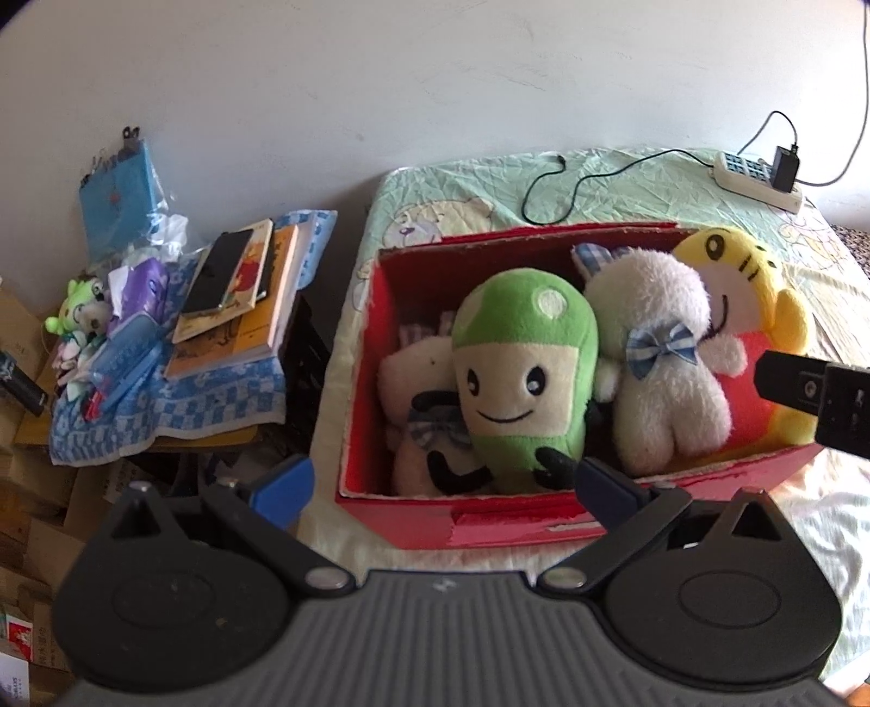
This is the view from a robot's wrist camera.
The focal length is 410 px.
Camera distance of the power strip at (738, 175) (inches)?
Approx. 18.3in.
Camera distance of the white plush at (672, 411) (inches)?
Approx. 7.3in.
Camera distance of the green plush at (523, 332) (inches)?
Approx. 7.1in.
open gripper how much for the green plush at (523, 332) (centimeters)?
Approx. 6.7cm.
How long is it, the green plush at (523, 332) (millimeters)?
Approx. 99mm.
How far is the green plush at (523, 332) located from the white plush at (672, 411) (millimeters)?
Approx. 90mm.
